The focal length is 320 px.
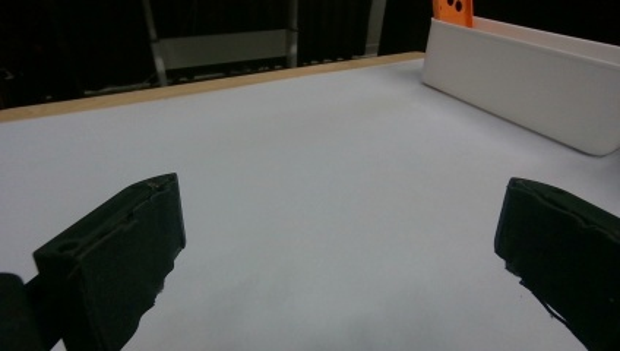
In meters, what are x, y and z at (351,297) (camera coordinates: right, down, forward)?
(0.026, 0.073, 0.189)

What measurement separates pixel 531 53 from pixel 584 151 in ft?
0.409

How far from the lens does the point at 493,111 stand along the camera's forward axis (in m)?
0.418

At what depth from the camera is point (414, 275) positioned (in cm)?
20.4

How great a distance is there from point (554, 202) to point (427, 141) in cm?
29.3

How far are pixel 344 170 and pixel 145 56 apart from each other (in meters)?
1.981

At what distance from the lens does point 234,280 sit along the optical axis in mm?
194

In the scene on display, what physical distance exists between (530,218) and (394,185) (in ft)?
0.676

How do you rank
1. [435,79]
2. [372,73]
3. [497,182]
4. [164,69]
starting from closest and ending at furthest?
1. [497,182]
2. [435,79]
3. [372,73]
4. [164,69]

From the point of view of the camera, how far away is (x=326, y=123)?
374 millimetres

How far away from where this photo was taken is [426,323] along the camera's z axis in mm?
178

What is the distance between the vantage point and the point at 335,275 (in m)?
0.202

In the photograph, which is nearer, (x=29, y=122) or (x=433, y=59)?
(x=29, y=122)

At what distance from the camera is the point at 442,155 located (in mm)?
329

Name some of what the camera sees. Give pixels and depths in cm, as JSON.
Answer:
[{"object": "tray", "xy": [527, 81], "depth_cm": 37.1}]

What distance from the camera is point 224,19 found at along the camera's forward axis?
181.9 centimetres

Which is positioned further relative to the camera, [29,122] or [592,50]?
[592,50]

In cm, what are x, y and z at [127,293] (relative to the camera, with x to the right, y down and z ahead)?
(-3.8, 2.5, 6.5)
